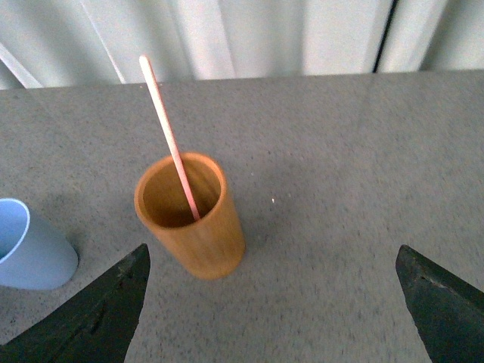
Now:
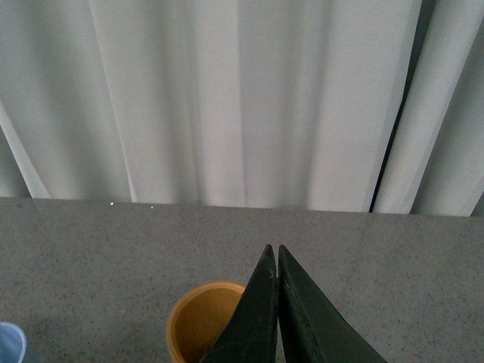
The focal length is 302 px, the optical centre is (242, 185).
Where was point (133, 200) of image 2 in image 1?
[122, 82]
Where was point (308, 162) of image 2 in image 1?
[299, 17]
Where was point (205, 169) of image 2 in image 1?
[186, 38]
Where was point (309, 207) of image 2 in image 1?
[304, 72]
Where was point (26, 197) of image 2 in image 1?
[20, 88]
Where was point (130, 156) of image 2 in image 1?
[104, 32]
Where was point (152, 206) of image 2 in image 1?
[141, 85]
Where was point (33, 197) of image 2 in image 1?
[26, 87]
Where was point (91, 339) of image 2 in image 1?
[98, 209]
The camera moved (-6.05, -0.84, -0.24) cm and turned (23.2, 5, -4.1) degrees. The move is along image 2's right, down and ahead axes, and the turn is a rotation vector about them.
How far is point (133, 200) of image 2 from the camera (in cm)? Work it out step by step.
In image 1: (122, 82)
Lens distortion: small
Without the rotation = (122, 82) rotated by (-23.2, -5, 4.1) degrees = (101, 198)
Disparity in x = 101 - 133 = -32 px
Pixels from centre = 101 - 242 = -141 px
Depth = (focal length * move right - pixels from centre * move ahead) / disparity = (302 * (-6.05) - (-141) * (-0.24)) / (-32) = (-1827.1 - 33.84) / (-32) = -1860.94 / (-32) = 58.2 cm
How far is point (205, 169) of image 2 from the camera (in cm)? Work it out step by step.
In image 1: (186, 38)
Lens distortion: small
Without the rotation = (186, 38) rotated by (-23.2, -5, 4.1) degrees = (171, 165)
Disparity in x = 171 - 205 = -34 px
Pixels from centre = 171 - 242 = -71 px
Depth = (focal length * move right - pixels from centre * move ahead) / disparity = (302 * (-6.05) - (-71) * (-0.24)) / (-34) = (-1827.1 - 17.04) / (-34) = -1844.14 / (-34) = 54.2 cm
